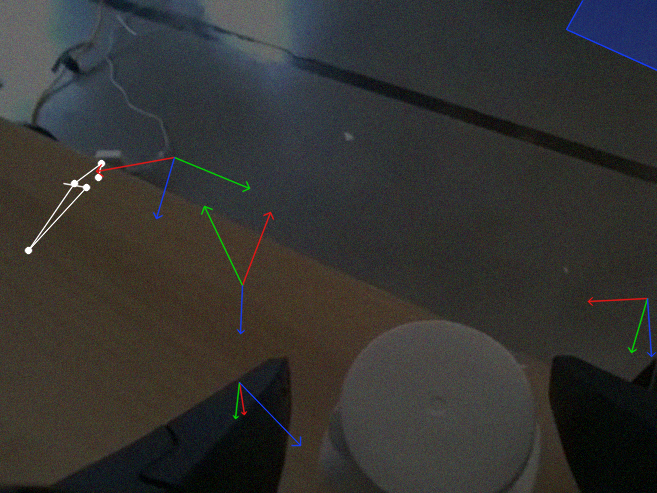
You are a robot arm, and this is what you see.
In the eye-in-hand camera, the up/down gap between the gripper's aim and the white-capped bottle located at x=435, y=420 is 0.1 in down.
